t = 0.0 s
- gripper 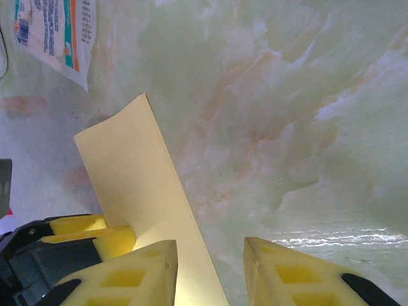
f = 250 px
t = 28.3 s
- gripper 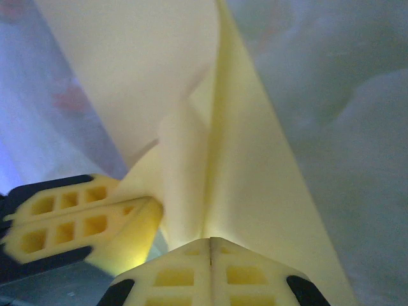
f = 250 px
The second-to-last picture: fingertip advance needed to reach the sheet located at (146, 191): 9.2 centimeters
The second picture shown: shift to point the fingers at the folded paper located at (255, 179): right 1.4 centimeters / up 3.0 centimeters
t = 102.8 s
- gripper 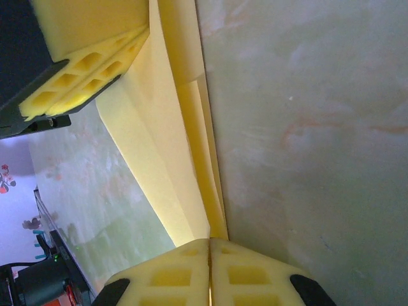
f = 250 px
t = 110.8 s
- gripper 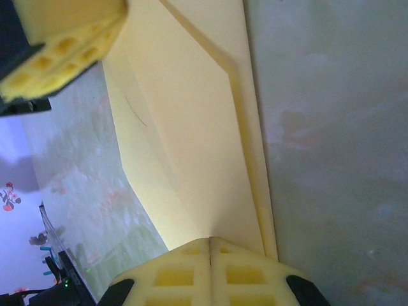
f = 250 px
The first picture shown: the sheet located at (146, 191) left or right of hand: left
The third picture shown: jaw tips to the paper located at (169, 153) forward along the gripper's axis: 2.5 centimeters
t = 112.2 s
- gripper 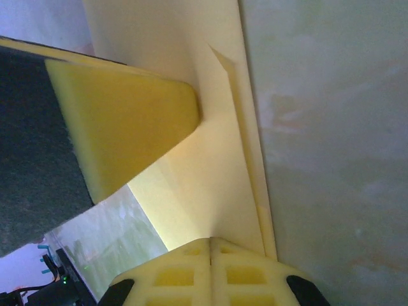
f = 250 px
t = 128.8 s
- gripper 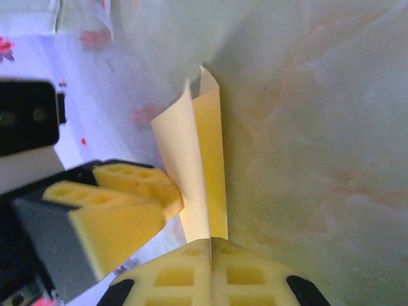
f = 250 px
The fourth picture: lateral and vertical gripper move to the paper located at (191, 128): left 0.6 centimeters / up 4.4 centimeters
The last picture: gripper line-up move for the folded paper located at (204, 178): left 0.2 centimeters / up 1.7 centimeters
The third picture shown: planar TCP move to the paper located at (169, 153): left 1.7 centimeters / up 2.9 centimeters
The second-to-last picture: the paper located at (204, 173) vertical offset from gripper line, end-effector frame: up 2.9 centimeters
